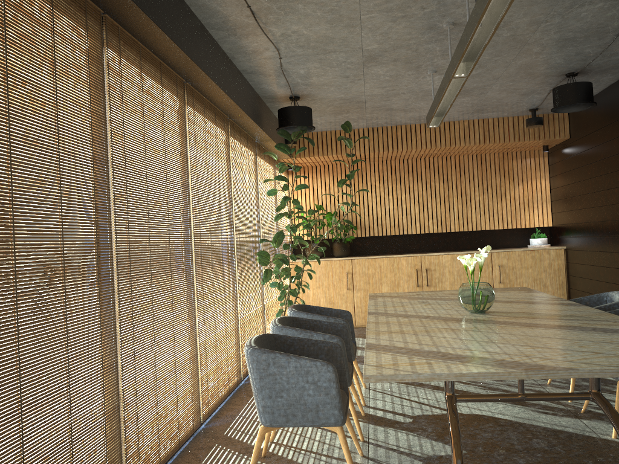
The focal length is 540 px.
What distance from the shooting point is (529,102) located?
8006 millimetres

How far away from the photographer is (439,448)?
3.98 meters

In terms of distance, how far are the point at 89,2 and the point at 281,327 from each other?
8.67 feet

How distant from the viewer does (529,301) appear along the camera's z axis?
16.2 ft

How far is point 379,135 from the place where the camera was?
30.1 feet

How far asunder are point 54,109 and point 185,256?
2.00 metres

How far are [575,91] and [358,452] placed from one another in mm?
5021

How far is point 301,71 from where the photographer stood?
5995 millimetres

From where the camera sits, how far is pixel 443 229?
1012cm

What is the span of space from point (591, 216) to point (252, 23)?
612 centimetres

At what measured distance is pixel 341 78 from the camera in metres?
6.34

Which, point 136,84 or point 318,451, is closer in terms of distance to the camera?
point 136,84

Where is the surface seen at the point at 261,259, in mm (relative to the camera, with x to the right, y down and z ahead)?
(-664, 380, 7410)

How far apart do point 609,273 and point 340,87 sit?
4.66 metres

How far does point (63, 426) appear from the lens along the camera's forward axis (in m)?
2.68

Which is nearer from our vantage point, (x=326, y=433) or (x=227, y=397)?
(x=326, y=433)

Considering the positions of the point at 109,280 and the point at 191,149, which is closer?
the point at 109,280

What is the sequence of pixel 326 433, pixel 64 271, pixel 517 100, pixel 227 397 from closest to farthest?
pixel 64 271 → pixel 326 433 → pixel 227 397 → pixel 517 100

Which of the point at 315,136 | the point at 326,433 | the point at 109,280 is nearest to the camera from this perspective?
the point at 109,280

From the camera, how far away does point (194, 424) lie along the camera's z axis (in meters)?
4.52

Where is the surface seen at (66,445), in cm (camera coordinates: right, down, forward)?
(-122, 107, 269)

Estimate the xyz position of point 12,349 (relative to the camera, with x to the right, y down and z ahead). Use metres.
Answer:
(-1.29, 0.51, 2.33)

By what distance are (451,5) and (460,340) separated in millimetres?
2836
